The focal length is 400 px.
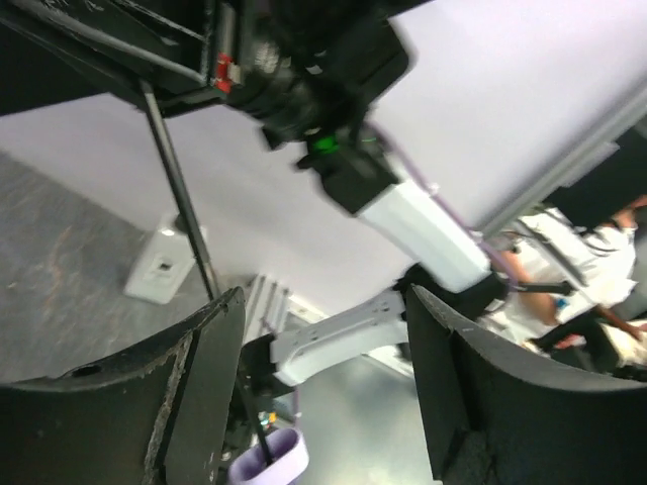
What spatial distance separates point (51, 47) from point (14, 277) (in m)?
0.534

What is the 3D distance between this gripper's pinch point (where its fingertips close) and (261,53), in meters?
0.156

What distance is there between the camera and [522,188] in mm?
709

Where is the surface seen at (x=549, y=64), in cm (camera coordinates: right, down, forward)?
(33.0, -26.9, 58.7)

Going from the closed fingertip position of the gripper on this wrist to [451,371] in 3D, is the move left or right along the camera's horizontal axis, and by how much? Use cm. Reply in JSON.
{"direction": "right", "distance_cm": 3.1}

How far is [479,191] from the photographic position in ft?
2.348

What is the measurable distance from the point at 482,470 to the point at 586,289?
1002mm

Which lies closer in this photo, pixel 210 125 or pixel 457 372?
pixel 457 372

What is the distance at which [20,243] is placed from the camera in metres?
0.600

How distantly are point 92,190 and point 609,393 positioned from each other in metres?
0.863

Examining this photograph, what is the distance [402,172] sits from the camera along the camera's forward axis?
0.338m

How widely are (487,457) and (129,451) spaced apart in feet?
0.207

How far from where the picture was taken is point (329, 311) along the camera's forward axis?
93.1 cm

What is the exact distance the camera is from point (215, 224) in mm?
806

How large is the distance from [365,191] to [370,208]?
0.022 m

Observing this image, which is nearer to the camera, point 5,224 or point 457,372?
point 457,372

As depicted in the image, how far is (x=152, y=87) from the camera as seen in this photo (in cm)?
19.9

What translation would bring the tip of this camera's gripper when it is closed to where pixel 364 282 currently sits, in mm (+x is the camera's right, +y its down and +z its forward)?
(79, 66, 728)

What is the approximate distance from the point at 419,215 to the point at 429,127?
0.343 m

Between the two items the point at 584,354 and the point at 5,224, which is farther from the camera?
the point at 584,354

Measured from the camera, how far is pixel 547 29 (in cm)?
56.0

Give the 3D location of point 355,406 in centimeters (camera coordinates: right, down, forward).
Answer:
(5.1, 32.5, 78.7)

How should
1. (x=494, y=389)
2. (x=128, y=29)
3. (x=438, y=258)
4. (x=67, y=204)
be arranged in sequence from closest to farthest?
(x=494, y=389)
(x=128, y=29)
(x=438, y=258)
(x=67, y=204)

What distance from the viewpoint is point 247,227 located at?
807mm

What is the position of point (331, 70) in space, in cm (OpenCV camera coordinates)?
(0.1, -11.8, 26.9)

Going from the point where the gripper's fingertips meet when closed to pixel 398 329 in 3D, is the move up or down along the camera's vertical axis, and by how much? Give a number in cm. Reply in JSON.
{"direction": "down", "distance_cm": 8.7}

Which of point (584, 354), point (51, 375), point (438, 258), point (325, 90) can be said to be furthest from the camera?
point (584, 354)
